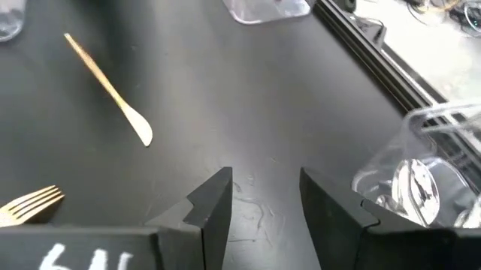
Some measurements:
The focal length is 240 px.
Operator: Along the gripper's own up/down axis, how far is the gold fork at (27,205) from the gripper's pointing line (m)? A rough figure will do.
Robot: down 0.08
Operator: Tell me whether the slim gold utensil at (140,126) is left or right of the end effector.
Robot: left
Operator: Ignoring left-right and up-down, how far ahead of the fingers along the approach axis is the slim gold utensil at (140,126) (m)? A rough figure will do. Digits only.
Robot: 0.17
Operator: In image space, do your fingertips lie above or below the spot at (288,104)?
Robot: below
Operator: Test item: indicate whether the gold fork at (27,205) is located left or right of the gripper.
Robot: left
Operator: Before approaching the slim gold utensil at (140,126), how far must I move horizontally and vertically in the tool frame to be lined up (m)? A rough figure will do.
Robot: left 0.13 / down 0.03
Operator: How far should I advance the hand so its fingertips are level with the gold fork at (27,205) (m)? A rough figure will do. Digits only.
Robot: 0.09
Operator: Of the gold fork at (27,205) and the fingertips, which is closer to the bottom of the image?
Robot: the gold fork at (27,205)
